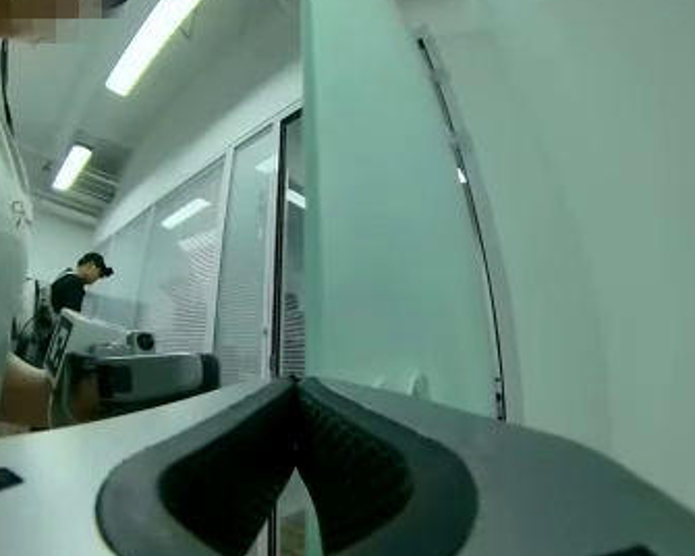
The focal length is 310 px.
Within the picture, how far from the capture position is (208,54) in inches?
91.15

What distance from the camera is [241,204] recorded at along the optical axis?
159.2 centimetres

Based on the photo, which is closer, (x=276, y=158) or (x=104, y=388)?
(x=104, y=388)

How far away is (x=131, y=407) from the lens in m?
0.197

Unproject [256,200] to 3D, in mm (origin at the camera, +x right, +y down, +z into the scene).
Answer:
(-464, -394, 1519)

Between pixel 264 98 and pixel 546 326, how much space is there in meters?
1.822

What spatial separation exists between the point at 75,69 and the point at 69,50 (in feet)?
0.795

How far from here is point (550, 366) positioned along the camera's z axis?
2.361 feet

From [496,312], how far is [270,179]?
1167 millimetres

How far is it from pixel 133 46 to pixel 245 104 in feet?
2.746

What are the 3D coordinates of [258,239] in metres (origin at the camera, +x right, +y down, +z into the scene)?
(-0.423, -0.177, 1.442)

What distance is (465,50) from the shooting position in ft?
3.126

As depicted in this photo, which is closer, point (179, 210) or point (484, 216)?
point (484, 216)

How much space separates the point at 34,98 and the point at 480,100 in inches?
174.23

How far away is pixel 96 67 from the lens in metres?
2.036

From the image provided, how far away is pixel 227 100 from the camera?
6.533 feet

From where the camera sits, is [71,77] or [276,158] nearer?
[276,158]

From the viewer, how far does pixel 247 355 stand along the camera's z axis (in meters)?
1.334

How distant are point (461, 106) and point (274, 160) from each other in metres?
0.936

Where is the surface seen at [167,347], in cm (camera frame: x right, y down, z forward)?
(-111.0, 47.3, 177.8)

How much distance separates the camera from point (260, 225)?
1450 millimetres

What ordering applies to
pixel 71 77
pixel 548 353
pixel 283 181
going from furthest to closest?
pixel 71 77 → pixel 283 181 → pixel 548 353

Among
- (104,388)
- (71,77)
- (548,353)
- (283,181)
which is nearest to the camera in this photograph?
(104,388)
